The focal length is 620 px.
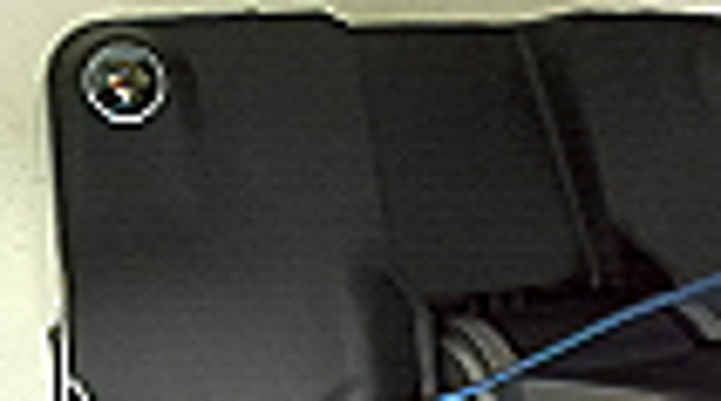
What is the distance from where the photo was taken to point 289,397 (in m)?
0.394

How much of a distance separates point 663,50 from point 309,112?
0.326 metres

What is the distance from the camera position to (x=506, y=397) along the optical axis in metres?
0.346

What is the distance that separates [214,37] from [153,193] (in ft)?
0.402

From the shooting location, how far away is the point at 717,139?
1.872 ft

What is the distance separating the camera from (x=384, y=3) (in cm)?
82.0

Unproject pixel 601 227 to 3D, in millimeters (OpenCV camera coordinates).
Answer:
(192, 23, 518)

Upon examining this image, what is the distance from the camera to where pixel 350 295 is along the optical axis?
42.3cm

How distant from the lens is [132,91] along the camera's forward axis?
40.8cm

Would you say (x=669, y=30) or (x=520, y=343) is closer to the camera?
(x=520, y=343)

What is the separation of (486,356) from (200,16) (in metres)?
0.303

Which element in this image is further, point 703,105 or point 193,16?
point 703,105

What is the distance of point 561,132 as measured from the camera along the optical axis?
1.805ft

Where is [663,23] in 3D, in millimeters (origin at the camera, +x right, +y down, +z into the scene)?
(260, -152, 578)

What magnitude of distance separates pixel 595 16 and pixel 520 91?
84mm

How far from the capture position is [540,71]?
0.568m

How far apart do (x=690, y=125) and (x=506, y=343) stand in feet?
1.027

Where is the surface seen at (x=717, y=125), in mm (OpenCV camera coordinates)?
(306, -63, 574)

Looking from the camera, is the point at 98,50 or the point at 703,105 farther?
the point at 703,105

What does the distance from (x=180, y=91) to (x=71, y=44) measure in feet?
0.255

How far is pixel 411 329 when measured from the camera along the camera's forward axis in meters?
0.420
